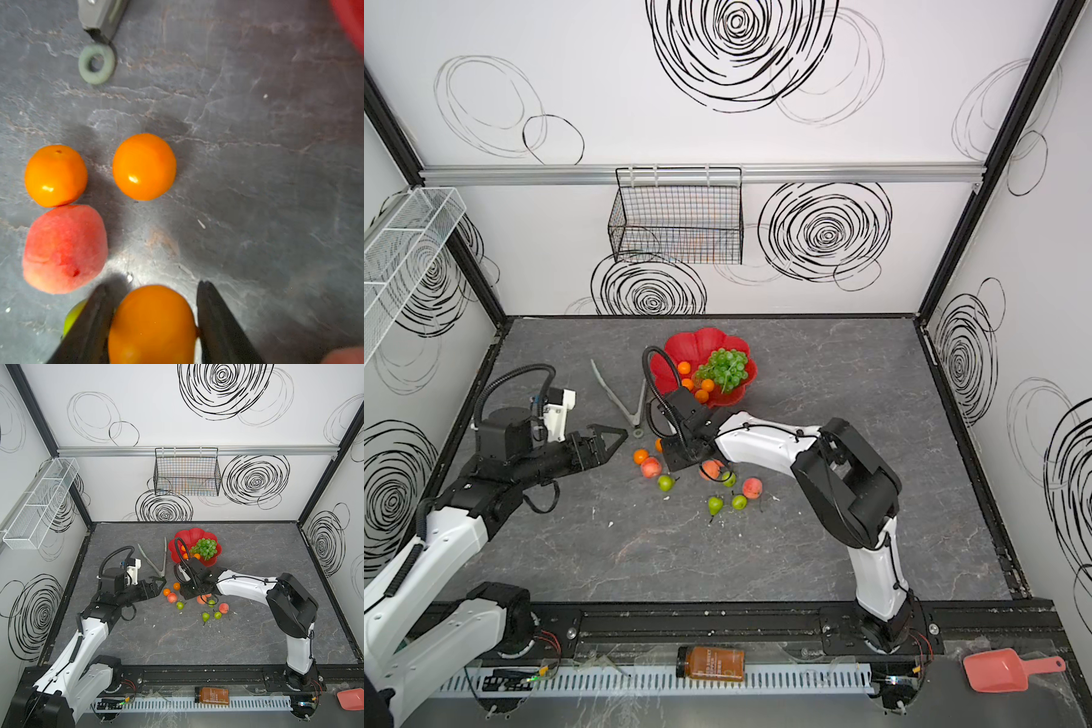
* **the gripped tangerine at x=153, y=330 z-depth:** 7.4 cm
